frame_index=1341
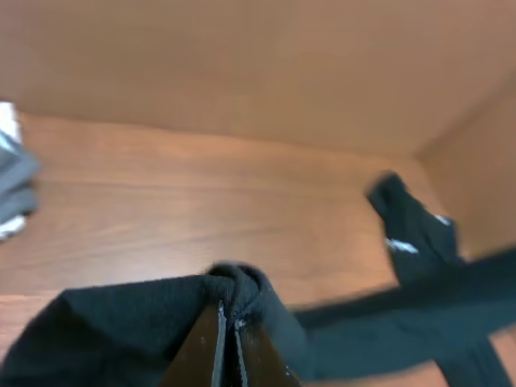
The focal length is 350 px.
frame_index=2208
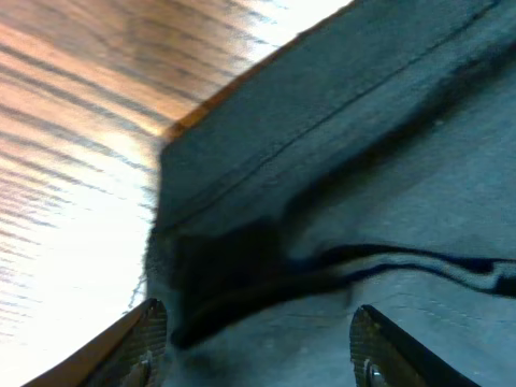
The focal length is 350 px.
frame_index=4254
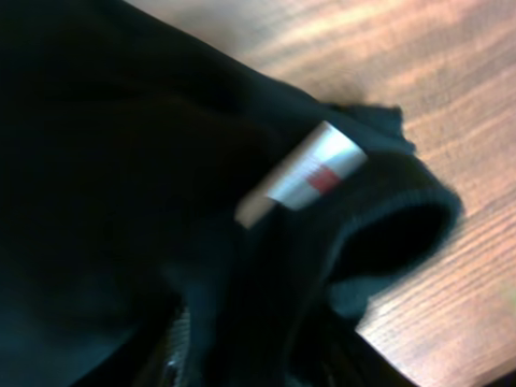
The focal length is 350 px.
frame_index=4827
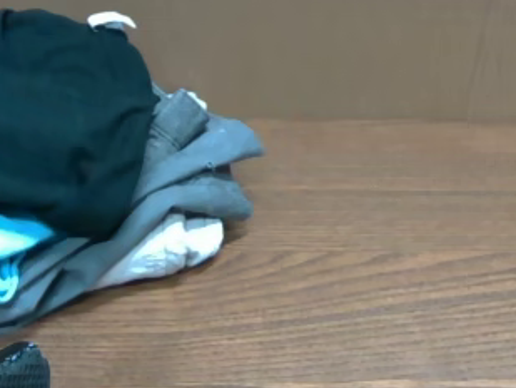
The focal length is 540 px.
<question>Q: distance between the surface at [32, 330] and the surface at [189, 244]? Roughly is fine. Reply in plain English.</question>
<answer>Looks like 4 inches.</answer>
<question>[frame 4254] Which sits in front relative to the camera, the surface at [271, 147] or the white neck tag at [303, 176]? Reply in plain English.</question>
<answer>The white neck tag at [303, 176] is closer to the camera.</answer>
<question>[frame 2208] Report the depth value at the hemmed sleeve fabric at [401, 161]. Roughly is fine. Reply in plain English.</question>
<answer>4 inches from the camera.</answer>
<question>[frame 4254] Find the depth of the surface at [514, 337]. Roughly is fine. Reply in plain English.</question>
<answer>Its depth is about 11 inches.</answer>
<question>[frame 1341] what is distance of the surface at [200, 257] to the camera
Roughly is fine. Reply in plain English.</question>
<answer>The surface at [200, 257] sits about 26 inches away.</answer>
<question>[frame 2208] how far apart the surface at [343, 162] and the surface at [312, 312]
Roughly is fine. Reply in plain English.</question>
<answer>Around 2 inches.</answer>
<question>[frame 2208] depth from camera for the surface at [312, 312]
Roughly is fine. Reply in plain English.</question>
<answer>It's roughly 5 inches from the lens.</answer>
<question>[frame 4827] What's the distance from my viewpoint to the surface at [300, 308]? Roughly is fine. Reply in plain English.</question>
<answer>Roughly 14 inches from the viewpoint.</answer>
